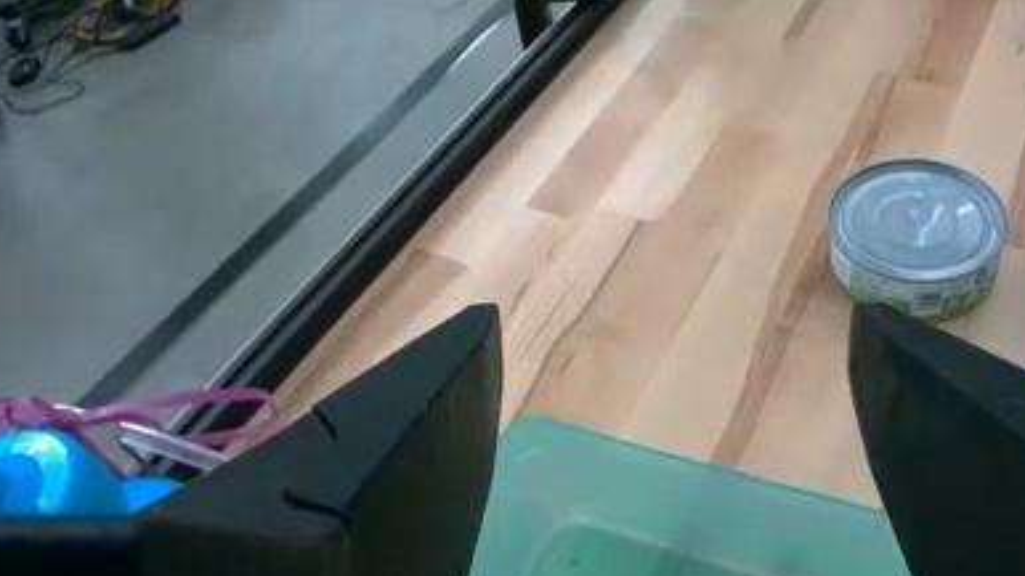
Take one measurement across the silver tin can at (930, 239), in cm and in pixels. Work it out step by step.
Physical size ~ 8.1 cm
Opposite edges: (832, 213), (998, 258)
Size in pixels = sqrt((998 - 832)**2 + (258 - 213)**2) = 172 px
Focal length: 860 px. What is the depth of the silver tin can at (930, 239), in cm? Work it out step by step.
Distance from the camera = focal length * physical size / size in pixels = 860 * 8.1 / 172 = 40.5 cm
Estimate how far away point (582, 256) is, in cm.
49.5
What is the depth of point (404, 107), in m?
2.184
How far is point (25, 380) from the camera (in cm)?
171.0
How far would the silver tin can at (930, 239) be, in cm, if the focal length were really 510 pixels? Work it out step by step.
Distance from the camera = focal length * physical size / size in pixels = 510 * 8.1 / 172 = 24.0 cm
